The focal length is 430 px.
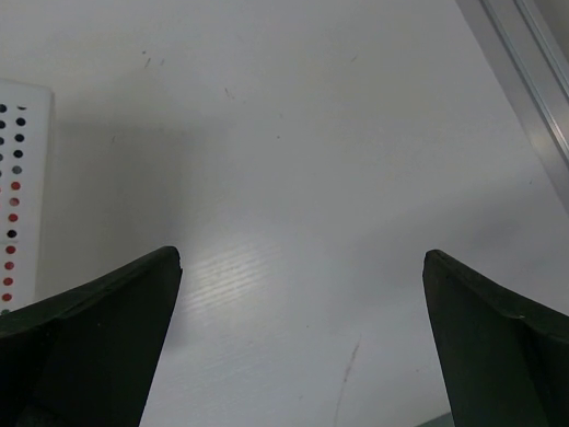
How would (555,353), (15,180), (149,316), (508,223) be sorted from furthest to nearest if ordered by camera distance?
(508,223)
(15,180)
(149,316)
(555,353)

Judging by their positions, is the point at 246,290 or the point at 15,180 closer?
the point at 15,180

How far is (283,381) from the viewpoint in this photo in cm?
37.3

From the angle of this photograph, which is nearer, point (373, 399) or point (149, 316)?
point (149, 316)

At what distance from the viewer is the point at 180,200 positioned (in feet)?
1.315

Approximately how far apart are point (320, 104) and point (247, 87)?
0.070 meters

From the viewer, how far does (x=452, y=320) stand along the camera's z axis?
0.114 m

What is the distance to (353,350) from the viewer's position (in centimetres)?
36.8

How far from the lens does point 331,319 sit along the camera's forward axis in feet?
1.225

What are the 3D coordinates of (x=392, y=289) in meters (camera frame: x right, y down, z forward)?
(0.094, 0.066, 0.369)

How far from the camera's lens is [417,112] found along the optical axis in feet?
1.250

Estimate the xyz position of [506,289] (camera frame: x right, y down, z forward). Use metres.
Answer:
(0.054, 0.019, 0.101)

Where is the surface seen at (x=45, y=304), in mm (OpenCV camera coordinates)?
(-52, 20, 97)

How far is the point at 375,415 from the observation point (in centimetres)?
36.1

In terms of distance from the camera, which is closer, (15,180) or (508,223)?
(15,180)

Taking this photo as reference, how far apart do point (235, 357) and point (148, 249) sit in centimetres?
12.5

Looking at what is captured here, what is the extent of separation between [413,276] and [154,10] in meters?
0.353

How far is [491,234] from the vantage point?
1.190 feet

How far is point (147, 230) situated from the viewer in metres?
0.402

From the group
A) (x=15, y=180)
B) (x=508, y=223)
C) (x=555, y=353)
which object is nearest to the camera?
(x=555, y=353)

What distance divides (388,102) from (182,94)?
0.194m

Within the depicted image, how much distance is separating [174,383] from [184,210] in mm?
152

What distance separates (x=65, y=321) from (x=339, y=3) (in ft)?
1.297
